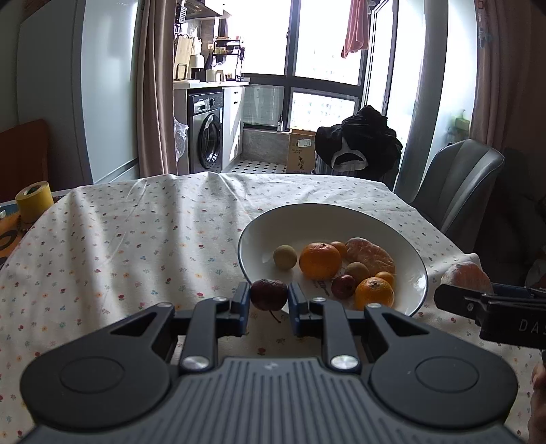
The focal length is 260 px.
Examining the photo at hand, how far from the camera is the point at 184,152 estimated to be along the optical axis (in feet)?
5.07

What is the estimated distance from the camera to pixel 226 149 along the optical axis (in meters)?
2.30

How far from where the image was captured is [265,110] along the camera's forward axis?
8.954 ft

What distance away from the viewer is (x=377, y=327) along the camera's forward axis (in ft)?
0.24

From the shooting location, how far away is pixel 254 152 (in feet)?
9.33

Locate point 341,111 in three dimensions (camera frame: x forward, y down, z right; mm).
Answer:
(2561, -1302, 806)

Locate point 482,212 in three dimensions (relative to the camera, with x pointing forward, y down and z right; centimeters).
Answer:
(94.2, -7.4, 107.2)

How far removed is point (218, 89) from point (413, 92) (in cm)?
144.8

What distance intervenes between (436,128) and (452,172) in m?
0.27

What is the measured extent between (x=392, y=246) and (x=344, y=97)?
2.69m

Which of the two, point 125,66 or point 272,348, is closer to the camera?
point 272,348

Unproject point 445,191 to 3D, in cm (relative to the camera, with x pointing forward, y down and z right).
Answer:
(98.4, -16.9, 83.1)

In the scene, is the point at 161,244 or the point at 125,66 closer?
the point at 161,244

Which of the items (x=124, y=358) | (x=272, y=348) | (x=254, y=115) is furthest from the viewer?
(x=254, y=115)

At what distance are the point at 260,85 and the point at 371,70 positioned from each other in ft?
4.09

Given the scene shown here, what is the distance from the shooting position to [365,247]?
0.29 metres

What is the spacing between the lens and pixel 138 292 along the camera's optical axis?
0.23 metres

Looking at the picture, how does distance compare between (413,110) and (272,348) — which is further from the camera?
(413,110)

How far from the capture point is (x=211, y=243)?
0.32m

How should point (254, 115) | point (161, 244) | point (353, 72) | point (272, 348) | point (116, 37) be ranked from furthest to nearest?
1. point (254, 115)
2. point (353, 72)
3. point (116, 37)
4. point (161, 244)
5. point (272, 348)

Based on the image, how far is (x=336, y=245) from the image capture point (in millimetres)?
287

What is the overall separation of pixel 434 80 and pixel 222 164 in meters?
1.84

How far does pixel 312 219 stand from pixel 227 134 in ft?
7.02
